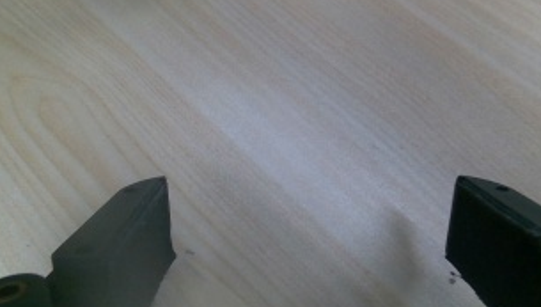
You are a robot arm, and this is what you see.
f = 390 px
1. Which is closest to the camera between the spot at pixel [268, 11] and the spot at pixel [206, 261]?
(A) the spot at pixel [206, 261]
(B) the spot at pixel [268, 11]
A
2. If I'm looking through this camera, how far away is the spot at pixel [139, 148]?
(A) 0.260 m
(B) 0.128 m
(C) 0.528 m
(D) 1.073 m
B
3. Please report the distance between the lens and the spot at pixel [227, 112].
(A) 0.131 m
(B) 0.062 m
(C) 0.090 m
A
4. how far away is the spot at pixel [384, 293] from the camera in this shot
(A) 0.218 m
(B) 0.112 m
B
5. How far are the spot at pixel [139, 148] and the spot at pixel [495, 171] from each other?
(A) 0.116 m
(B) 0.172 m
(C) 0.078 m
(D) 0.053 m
A
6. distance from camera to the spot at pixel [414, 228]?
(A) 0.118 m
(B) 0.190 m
A
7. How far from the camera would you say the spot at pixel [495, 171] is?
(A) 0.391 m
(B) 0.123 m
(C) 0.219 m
B
